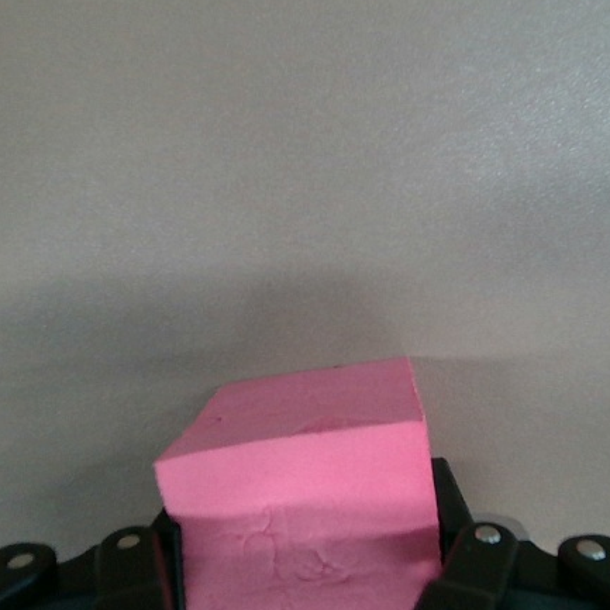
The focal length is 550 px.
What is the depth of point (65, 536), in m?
0.18
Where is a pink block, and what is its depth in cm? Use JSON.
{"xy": [296, 483], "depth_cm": 11.4}
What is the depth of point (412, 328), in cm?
16.9
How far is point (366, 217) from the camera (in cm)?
16.6
